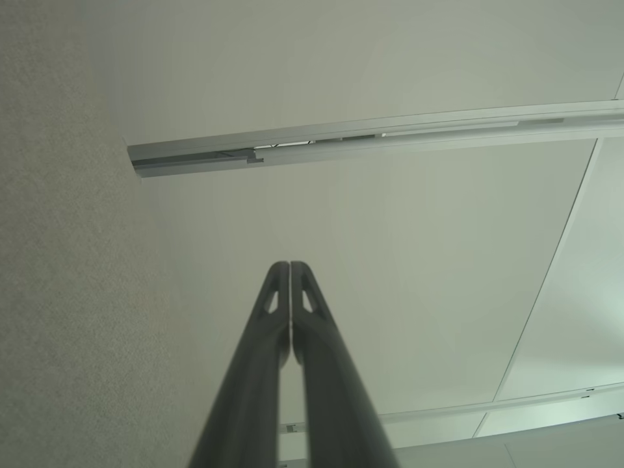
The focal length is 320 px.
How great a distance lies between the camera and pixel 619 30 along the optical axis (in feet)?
2.079

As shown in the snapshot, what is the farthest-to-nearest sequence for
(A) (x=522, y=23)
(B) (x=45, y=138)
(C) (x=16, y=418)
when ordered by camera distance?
(A) (x=522, y=23), (B) (x=45, y=138), (C) (x=16, y=418)

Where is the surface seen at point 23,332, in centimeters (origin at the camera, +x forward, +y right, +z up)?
(15.2, -15.1, -5.1)

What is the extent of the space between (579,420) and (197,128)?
6.165 feet

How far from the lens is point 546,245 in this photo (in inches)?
34.77

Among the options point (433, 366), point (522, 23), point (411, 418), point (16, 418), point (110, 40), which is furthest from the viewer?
point (411, 418)

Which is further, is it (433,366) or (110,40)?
(433,366)

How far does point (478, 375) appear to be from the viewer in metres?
1.121

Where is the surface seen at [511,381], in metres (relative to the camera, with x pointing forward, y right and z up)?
(1.182, 0.738, -0.546)

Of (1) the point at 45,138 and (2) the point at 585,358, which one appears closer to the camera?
(1) the point at 45,138

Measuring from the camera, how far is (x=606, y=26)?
62.7cm

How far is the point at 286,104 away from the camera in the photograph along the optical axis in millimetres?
621

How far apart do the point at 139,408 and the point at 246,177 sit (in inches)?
20.23

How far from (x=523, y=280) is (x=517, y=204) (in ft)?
0.855

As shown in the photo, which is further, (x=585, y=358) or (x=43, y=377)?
(x=585, y=358)

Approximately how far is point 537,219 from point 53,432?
0.999 m

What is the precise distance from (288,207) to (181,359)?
0.430m

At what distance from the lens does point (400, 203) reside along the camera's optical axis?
767mm

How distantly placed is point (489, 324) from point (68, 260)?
110.4cm

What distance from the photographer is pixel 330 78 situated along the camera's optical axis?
1.991 feet

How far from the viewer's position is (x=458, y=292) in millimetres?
922

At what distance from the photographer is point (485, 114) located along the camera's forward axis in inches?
27.11

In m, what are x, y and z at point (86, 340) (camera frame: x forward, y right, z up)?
(0.201, -0.152, -0.072)
